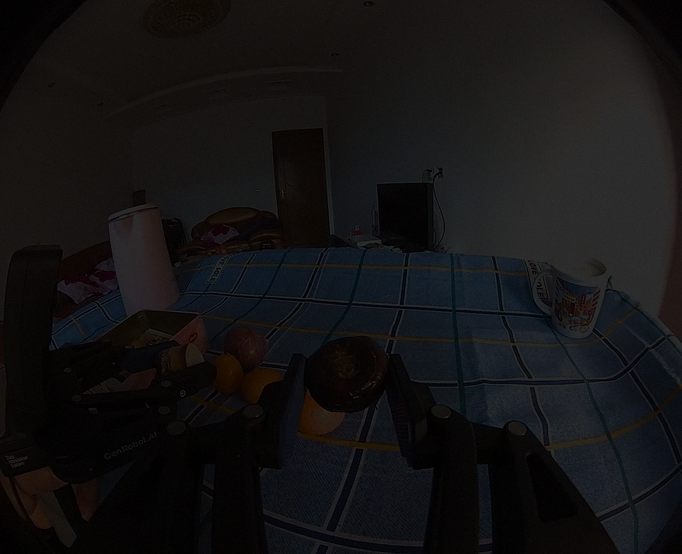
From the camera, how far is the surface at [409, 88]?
approx. 5.0 ft

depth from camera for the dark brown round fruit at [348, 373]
approx. 0.3 ft

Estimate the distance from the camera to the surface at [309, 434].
approx. 0.6 ft

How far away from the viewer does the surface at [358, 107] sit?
approx. 8.3 ft

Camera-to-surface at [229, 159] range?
approx. 11.7 ft

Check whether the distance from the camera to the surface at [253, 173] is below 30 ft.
yes

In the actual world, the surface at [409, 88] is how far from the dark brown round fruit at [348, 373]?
approx. 7.3 ft

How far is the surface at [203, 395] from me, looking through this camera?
approx. 0.7 ft

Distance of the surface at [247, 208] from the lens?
approx. 12.3 ft

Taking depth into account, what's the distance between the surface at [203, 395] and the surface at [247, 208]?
approx. 13.2 ft

